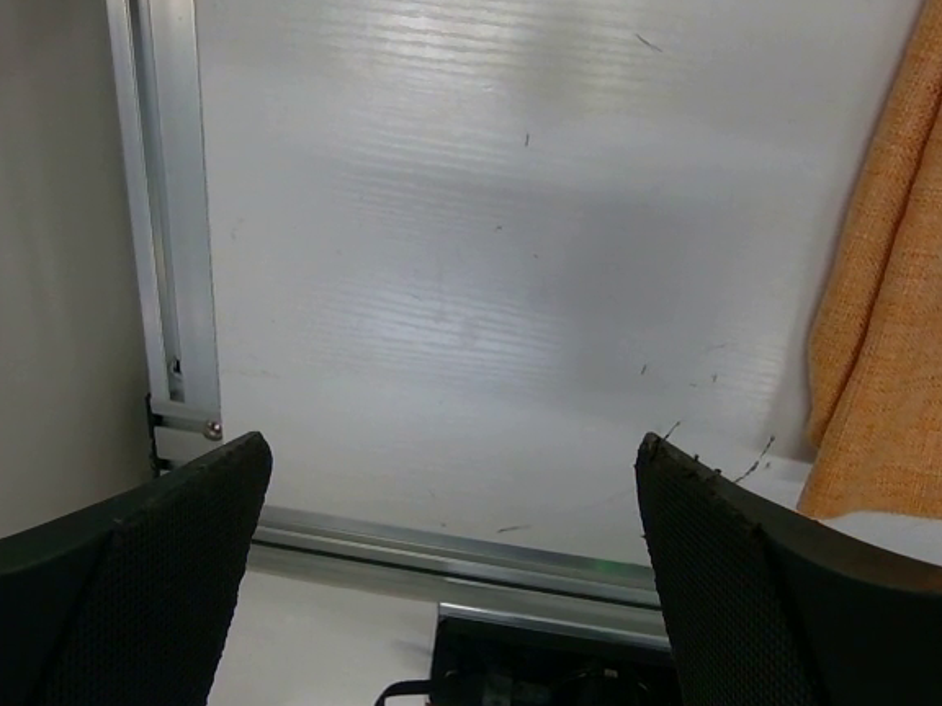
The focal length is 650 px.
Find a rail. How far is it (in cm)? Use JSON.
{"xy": [172, 203], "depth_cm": 29.0}
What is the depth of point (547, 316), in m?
0.284
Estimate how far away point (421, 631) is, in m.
0.370
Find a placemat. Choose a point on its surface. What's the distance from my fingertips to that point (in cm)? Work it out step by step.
Where the fingertips would meet: at (448, 443), depth ≈ 14.9 cm
Placemat: at (900, 301), depth ≈ 23.6 cm
Ahead = object depth - fingertip depth = 23.6 - 14.9 = 8.7 cm
Right of the fingertips ≈ 16.4 cm
Down from the fingertips ≈ -4.3 cm
Total distance = sqrt(ahead^2 + right^2 + down^2) = sqrt(8.7^2 + 16.4^2 + (-4.3)^2) = 19.1 cm
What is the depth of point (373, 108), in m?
0.254
